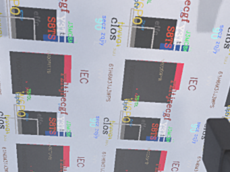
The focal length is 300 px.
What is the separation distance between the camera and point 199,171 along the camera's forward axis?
17.8 cm

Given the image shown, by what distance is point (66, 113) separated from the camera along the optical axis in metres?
0.158

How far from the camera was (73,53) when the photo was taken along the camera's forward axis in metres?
0.142

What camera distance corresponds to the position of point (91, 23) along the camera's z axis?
135 mm

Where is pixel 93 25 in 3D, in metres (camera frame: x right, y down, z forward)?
(-0.010, -0.028, 0.135)

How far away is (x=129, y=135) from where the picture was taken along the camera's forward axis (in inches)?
6.51

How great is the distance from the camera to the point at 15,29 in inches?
5.36

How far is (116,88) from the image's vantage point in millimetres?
151

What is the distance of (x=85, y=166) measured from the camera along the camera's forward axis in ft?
0.577

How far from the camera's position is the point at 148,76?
0.148m
